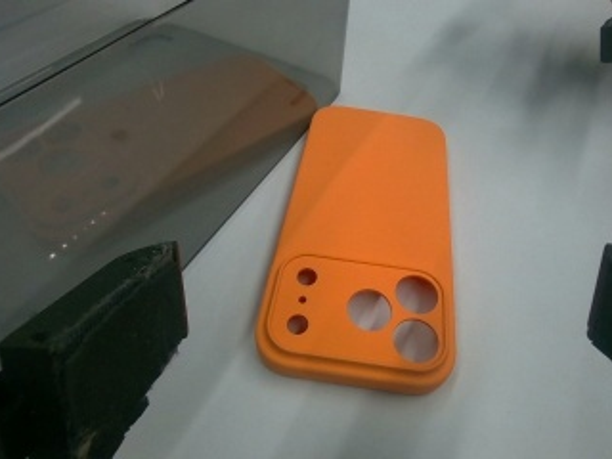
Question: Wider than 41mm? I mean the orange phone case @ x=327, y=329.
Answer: Yep.

